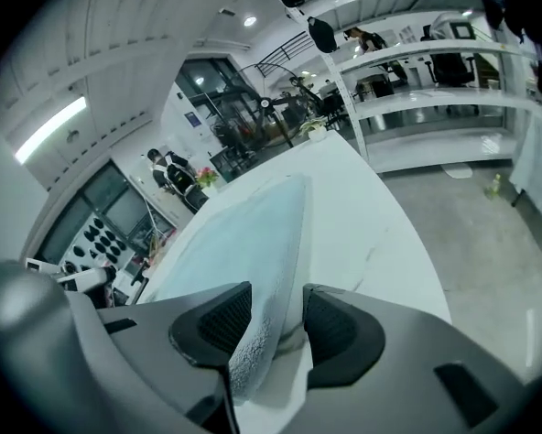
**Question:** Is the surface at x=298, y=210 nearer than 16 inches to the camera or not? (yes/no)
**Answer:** Yes.

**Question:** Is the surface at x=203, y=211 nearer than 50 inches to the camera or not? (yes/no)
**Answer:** Yes.

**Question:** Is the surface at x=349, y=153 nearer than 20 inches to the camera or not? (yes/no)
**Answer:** Yes.

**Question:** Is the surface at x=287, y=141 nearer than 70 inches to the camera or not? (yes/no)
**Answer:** Yes.

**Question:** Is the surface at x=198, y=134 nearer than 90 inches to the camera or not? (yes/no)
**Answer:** No.

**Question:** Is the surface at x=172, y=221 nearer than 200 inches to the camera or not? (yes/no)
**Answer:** Yes.

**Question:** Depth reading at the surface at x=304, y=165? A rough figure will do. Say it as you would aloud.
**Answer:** Thirteen inches.

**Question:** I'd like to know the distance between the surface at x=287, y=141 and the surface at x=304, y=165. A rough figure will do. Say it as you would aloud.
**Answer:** Forty-five inches.

